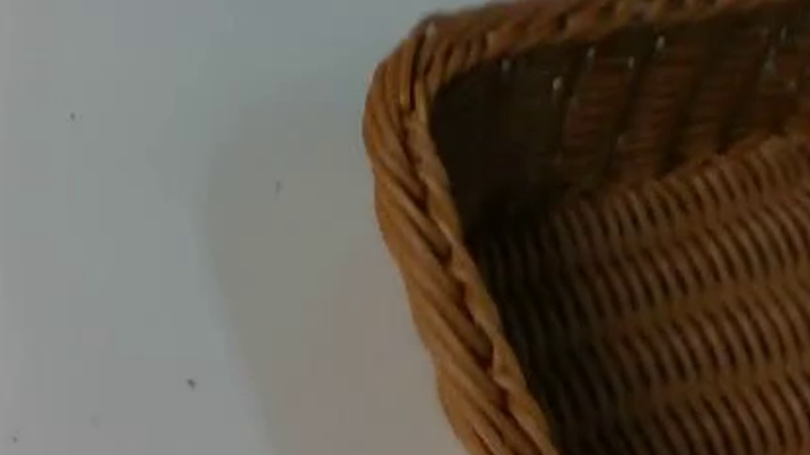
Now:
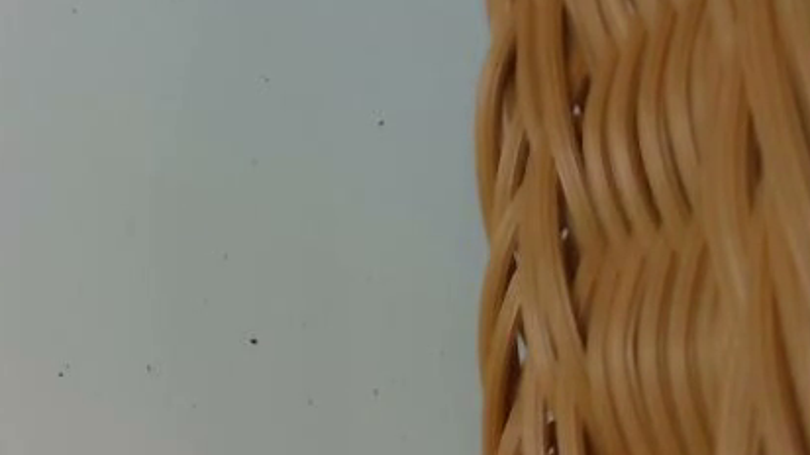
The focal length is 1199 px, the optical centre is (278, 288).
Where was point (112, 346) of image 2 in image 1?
[75, 403]
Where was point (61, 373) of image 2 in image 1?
[32, 434]
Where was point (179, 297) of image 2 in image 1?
[131, 350]
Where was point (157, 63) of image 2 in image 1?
[80, 160]
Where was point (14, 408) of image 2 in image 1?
out of view
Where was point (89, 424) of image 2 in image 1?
out of view
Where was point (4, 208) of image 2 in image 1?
out of view
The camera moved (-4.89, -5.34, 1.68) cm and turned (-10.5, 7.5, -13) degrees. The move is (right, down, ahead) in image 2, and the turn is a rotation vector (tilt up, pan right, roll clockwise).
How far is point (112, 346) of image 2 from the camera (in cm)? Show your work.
Same point in image 1: (75, 403)
Lens distortion: small
Without the rotation = (75, 403) rotated by (10.5, -7.5, 13) degrees = (-87, 116)
Disparity in y = 116 - 346 = -230 px
Pixels from centre = 116 - 288 = -172 px
Depth = (focal length * move down - pixels from centre * move ahead) / disparity = (1199 * (-5.34) - (-172) * 1.68) / (-230) = (-6402.66 - (-288.96)) / (-230) = -6113.7 / (-230) = 26.6 cm
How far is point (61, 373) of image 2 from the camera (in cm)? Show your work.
Same point in image 1: (32, 434)
Lens distortion: small
Without the rotation = (32, 434) rotated by (10.5, -7.5, 13) degrees = (-138, 137)
Disparity in y = 137 - 373 = -236 px
Pixels from centre = 137 - 288 = -151 px
Depth = (focal length * move down - pixels from centre * move ahead) / disparity = (1199 * (-5.34) - (-151) * 1.68) / (-236) = (-6402.66 - (-253.68)) / (-236) = -6148.98 / (-236) = 26.1 cm
